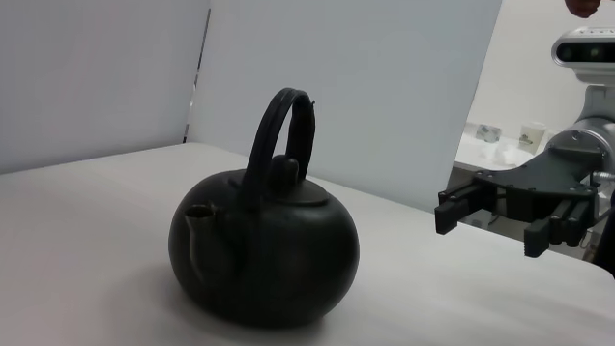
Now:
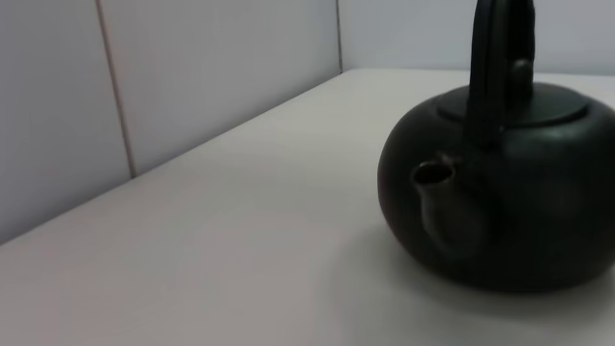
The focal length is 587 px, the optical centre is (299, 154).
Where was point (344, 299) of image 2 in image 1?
[117, 309]
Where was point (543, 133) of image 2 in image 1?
[290, 210]
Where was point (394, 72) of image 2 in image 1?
[229, 154]
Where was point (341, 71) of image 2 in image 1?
[184, 141]
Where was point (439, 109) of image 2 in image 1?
[229, 179]
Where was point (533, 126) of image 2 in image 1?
[285, 204]
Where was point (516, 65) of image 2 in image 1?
[289, 161]
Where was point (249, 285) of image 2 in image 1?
[40, 286]
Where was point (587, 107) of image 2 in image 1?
[326, 201]
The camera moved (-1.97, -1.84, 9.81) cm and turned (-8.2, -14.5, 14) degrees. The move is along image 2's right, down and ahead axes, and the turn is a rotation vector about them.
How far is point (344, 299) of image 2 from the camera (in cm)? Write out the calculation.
Match in image 1: (117, 309)
Lens distortion: small
Without the rotation = (117, 309) rotated by (8.2, 14.5, -14) degrees = (302, 237)
Shift in y = 237 - 299 = -62 px
Pixels from centre = 237 - 154 = 83 px
Depth = (focal length × move down - pixels from centre × move ahead) / shift = (587 × (-1.84) - 83 × 9.81) / (-62) = (-1080.08 - 814.23) / (-62) = -1894.31 / (-62) = 30.6 cm
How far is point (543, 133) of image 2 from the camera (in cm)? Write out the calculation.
Match in image 1: (290, 210)
Lens distortion: small
Without the rotation = (290, 210) rotated by (8.2, 14.5, -14) degrees = (444, 109)
Shift in x = 444 - 543 = -99 px
Pixels from centre = 444 - 299 = 145 px
Depth = (focal length × move right - pixels from centre × move ahead) / shift = (587 × (-1.97) - 145 × 9.81) / (-99) = (-1156.39 - 1422.45) / (-99) = -2578.84 / (-99) = 26.0 cm
